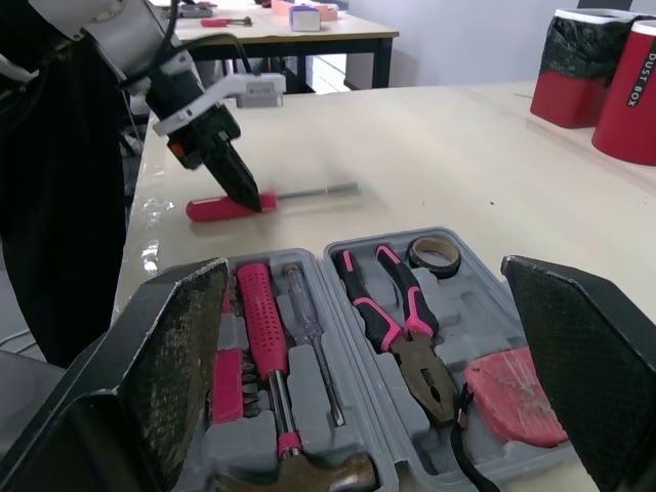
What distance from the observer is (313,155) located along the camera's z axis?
52.8 cm

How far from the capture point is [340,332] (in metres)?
0.258

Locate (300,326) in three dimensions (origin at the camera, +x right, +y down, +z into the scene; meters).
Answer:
(-0.019, 0.053, 0.266)

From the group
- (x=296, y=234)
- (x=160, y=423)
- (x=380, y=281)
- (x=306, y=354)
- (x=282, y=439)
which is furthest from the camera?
(x=296, y=234)

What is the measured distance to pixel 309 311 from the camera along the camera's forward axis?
0.898 ft

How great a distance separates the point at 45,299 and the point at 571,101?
1007 mm

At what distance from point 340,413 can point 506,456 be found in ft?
0.280

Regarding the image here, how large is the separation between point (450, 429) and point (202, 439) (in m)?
0.129

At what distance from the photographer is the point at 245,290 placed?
285 mm

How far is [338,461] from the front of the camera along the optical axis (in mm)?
195

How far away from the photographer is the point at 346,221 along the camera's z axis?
39.9 centimetres

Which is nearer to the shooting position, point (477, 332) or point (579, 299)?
point (579, 299)

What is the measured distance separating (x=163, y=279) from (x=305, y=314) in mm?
203

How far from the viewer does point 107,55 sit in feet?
1.004

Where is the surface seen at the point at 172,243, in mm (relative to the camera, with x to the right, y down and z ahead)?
(-142, -2, 364)

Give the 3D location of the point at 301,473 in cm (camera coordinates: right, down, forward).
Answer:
(-1.3, 10.6, 18.5)

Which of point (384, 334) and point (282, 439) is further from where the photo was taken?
point (384, 334)

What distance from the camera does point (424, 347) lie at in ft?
0.817

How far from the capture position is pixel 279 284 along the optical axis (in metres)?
0.304

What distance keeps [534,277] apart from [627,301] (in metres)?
0.020

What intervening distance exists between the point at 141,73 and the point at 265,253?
0.173 meters

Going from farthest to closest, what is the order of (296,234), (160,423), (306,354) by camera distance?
(296,234) → (306,354) → (160,423)

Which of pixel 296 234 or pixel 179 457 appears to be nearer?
pixel 179 457
